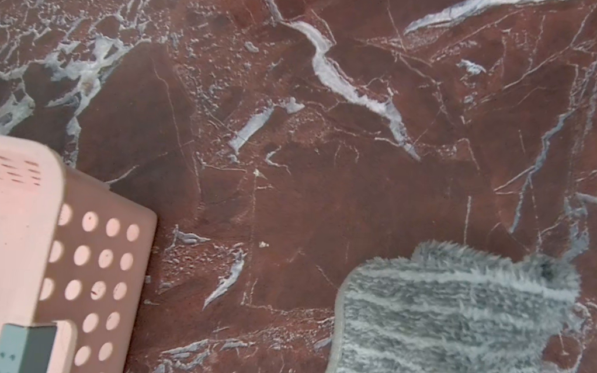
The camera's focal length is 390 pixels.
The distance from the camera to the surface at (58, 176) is 17.1 centimetres.
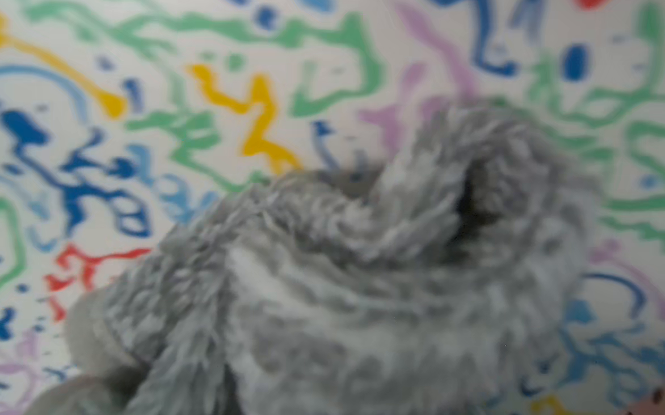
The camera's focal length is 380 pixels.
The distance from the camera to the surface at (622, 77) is 6.3 centimetres.
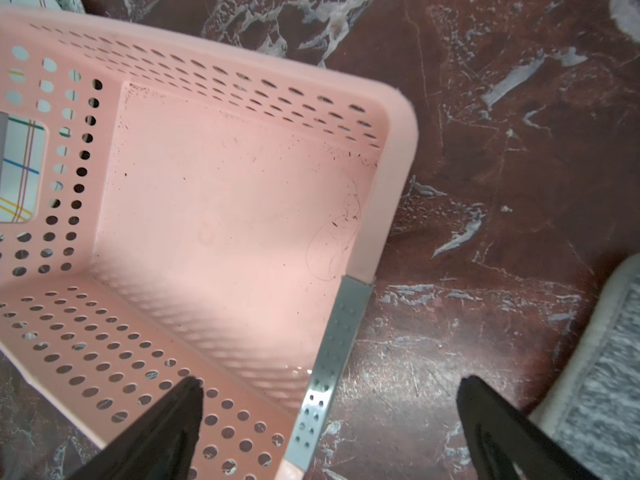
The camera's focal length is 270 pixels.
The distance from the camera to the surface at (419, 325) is 17.3 centimetres.
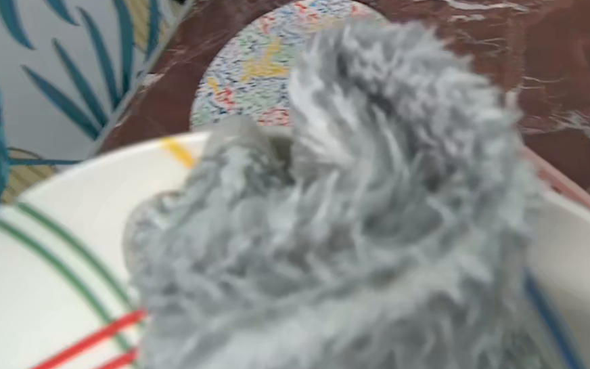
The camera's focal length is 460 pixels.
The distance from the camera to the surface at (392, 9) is 52.0 centimetres.
